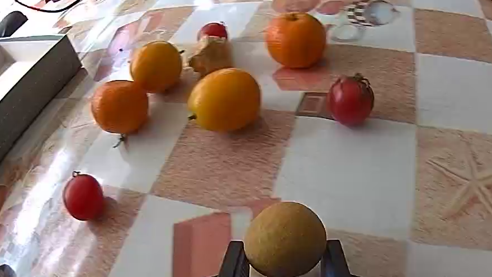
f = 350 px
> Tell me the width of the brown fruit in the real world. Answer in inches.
About 1.0 inches across.
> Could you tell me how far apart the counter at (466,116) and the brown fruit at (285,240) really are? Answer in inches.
About 5.0 inches apart.
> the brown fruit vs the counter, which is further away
The farther one is the counter.
